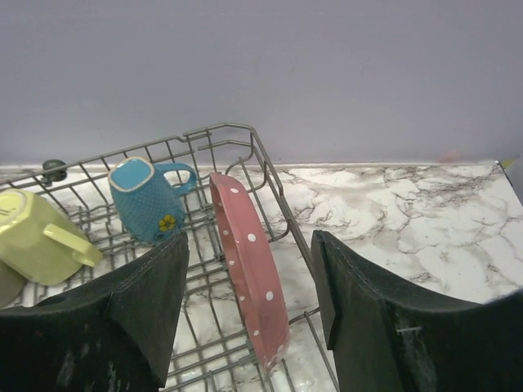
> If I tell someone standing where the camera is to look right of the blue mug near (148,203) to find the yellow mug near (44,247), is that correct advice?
no
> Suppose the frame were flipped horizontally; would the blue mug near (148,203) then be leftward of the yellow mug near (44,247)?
yes
